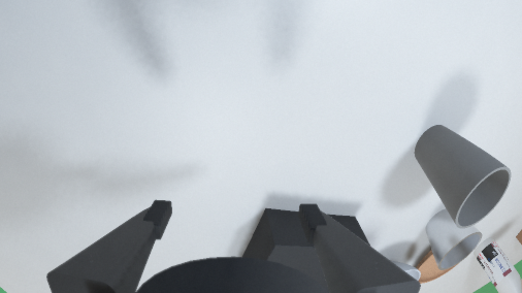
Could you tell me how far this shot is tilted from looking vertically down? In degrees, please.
35
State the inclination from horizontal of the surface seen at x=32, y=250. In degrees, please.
0
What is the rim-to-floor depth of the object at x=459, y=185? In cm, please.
9.1
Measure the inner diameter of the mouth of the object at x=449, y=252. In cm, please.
7.2
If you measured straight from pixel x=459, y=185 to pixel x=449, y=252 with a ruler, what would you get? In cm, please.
23.7
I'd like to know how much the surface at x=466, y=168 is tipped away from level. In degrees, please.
84
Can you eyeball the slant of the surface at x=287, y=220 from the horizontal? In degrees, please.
90
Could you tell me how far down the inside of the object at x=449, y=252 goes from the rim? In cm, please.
6.4
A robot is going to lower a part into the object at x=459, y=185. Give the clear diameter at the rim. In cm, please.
7.0
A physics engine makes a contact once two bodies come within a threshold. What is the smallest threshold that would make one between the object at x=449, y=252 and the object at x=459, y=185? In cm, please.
9.7
